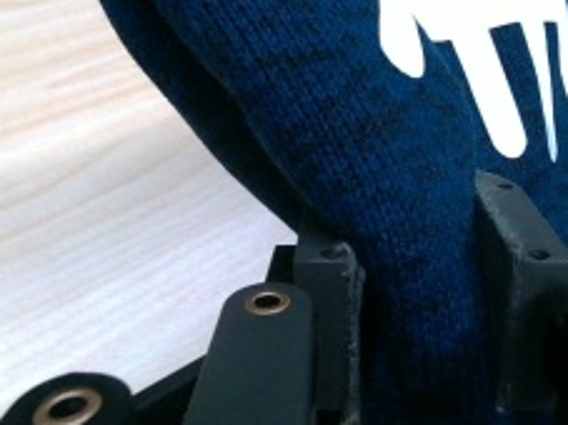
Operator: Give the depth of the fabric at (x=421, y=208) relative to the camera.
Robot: approx. 84 mm
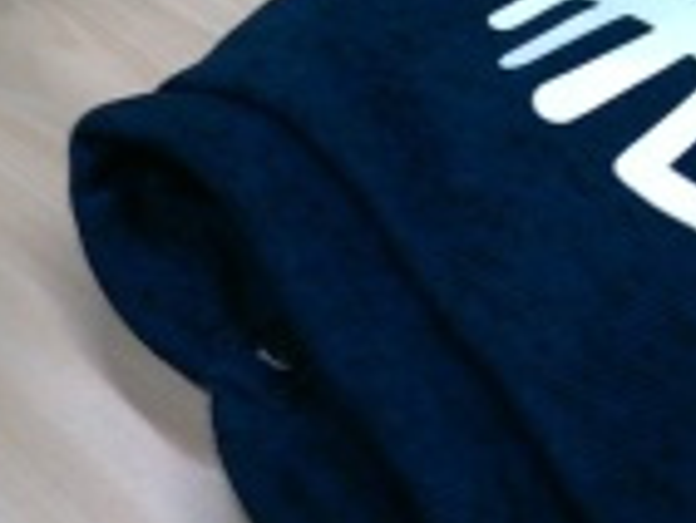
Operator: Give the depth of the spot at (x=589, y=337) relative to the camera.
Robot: approx. 198 mm
